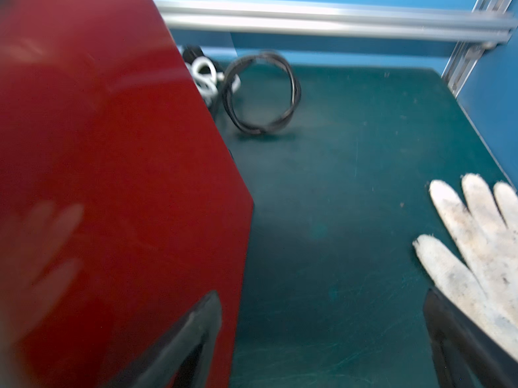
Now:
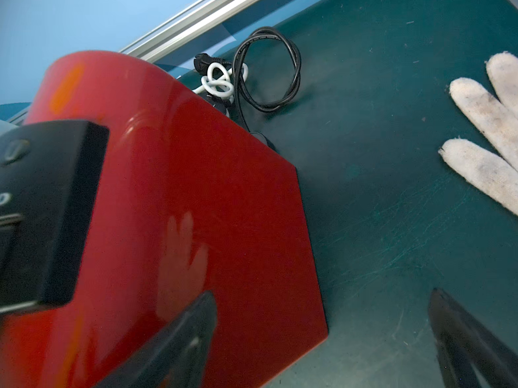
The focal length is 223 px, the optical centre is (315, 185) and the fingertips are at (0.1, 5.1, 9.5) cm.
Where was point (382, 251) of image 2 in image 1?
[328, 346]
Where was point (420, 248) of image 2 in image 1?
[374, 355]
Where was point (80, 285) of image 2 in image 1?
out of view
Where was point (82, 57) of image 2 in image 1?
out of view
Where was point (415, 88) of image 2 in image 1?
[399, 173]
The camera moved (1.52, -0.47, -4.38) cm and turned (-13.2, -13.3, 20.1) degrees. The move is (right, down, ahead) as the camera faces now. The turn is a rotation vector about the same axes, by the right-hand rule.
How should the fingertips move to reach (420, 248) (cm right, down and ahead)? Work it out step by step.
Match in image 1: (374, 355)
Lens distortion: small
With the camera's turn undone = (374, 355) rotated by (13.2, 13.3, -20.1) degrees = (469, 262)
Parallax in x = 469 - 420 = 49 px
Pixels from centre = 469 - 315 = 154 px
Depth = (focal length * move right - pixels from centre * move ahead) / parallax = (223 * 1.52 - 154 * (-4.38)) / 49 = (338.96 - (-674.52)) / 49 = 1013.48 / 49 = 20.7 cm
Right of the camera ≈ 9.7 cm
Down from the camera ≈ 5.4 cm
Offset = (right, down, depth) - fingertips = (9.7, 5.4, 20.7) - (0.1, 5.1, 9.5) = (9.6, 0.3, 11.2) cm
If I closed now, would that point be between the fingertips? no
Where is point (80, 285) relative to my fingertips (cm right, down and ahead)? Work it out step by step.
Match in image 1: out of view, so can't triangulate
Estimated depth ≈ 7.8 cm
Right of the camera ≈ -8.2 cm
Down from the camera ≈ 3.3 cm
Offset = (right, down, depth) - fingertips = (-8.2, 3.3, 7.8) - (0.1, 5.1, 9.5) = (-8.3, -1.8, -1.7) cm
If I closed now, would that point be between the fingertips? no
